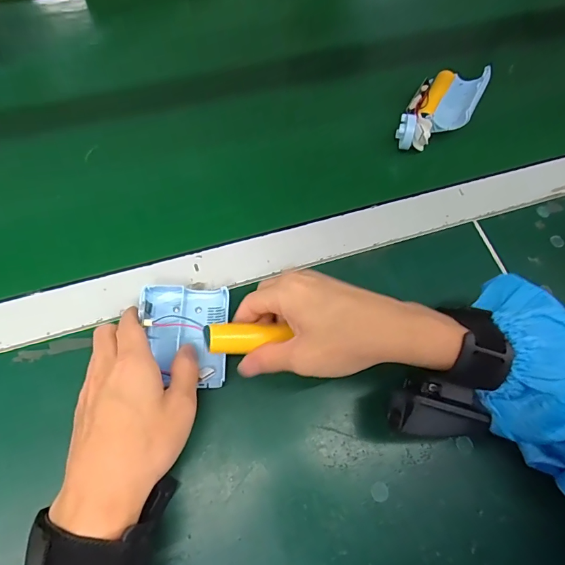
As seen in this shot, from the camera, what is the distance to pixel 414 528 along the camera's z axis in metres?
0.288

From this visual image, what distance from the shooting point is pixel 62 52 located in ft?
1.842

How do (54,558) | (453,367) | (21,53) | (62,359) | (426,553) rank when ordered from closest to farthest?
1. (54,558)
2. (453,367)
3. (426,553)
4. (62,359)
5. (21,53)

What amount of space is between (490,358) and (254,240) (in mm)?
212

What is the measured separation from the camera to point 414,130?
1.304 ft

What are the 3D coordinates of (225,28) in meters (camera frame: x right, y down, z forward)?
(-0.116, -0.512, 0.796)

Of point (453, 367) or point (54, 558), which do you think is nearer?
point (54, 558)

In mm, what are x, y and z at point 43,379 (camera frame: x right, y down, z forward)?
(-189, 77, 312)

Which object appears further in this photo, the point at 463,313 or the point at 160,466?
the point at 463,313

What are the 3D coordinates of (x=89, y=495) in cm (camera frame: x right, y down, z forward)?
(-10.5, 11.6, 21.5)

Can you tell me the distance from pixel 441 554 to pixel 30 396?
1.081 ft

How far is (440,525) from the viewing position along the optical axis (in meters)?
0.289

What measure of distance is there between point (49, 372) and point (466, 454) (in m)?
0.335

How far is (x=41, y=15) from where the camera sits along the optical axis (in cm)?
52.1

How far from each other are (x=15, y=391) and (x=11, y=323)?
0.055m

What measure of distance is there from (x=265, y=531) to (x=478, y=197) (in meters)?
0.357

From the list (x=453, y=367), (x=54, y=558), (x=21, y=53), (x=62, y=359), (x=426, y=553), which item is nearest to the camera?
(x=54, y=558)

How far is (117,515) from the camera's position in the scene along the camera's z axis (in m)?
0.211

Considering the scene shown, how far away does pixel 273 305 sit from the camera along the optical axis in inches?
10.53

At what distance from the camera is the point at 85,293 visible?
0.337 metres

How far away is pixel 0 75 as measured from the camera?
1.659ft

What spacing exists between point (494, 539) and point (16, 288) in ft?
4.611

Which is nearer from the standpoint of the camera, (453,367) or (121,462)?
(121,462)
